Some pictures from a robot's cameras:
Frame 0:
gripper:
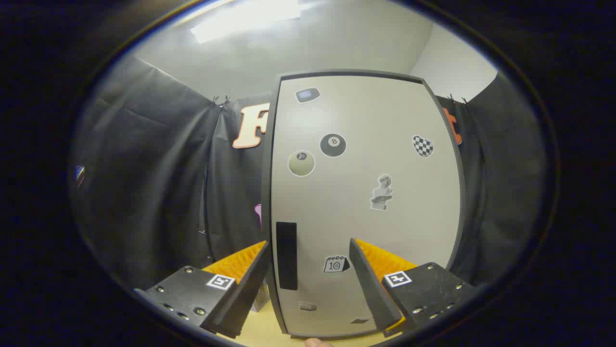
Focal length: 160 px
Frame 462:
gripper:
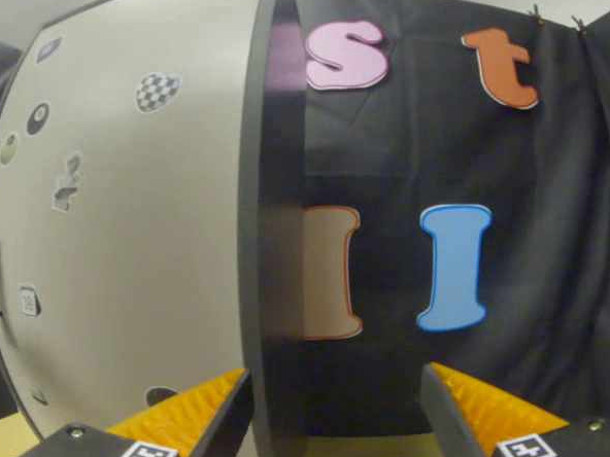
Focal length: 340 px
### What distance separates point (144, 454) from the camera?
2.6 inches

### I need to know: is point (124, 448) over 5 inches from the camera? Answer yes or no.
no

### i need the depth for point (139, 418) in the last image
3.7 inches

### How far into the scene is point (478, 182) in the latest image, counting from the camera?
26.4 inches

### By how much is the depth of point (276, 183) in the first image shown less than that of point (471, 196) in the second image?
16.6 inches

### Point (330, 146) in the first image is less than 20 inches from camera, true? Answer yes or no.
yes

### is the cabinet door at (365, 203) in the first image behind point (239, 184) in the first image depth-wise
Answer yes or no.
no

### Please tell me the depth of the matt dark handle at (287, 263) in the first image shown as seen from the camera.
8.7 inches

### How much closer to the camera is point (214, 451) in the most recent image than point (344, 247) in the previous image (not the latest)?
5.0 inches

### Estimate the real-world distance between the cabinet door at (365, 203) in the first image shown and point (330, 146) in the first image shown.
4.5 inches

